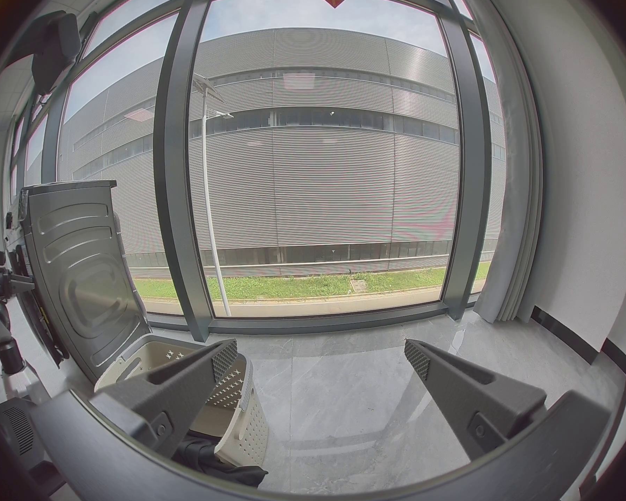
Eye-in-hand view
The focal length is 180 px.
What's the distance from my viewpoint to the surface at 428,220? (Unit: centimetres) Approx. 86.5 cm
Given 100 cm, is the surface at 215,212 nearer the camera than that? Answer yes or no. Yes
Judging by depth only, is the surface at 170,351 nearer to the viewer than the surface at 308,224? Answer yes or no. Yes
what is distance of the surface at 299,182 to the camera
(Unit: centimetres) Approx. 77.0 cm
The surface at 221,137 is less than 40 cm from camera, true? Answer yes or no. No
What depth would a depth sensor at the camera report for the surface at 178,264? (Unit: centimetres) Approx. 68.3 cm
